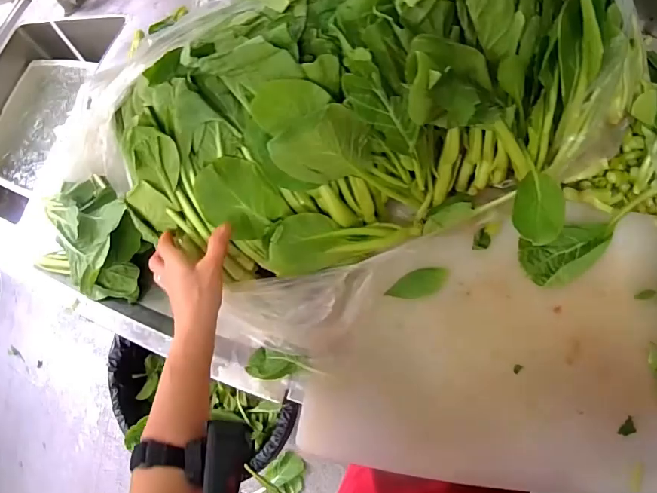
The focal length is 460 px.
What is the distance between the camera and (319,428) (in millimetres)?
535

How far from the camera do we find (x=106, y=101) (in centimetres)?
51.0

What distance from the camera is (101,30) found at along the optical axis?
1060 mm

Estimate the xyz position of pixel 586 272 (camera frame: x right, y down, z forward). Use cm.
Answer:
(31.0, 3.5, 49.8)

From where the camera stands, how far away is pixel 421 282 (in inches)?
21.24

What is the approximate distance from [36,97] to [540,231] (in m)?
1.31

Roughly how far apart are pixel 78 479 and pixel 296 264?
5.376ft

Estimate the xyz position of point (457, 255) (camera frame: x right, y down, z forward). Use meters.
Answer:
(0.153, 0.011, 0.537)

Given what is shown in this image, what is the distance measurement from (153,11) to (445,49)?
762 mm

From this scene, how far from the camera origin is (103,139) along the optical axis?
537 millimetres

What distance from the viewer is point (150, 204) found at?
51.7 centimetres

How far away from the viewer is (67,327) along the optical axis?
5.680 feet

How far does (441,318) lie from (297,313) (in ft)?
0.56

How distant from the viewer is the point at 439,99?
401 millimetres

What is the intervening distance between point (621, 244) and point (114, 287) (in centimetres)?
71.2

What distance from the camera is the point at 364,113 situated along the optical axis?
0.42 metres

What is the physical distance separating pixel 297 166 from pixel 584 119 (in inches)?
12.01

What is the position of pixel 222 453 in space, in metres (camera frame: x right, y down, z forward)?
(-0.091, 0.171, 0.350)
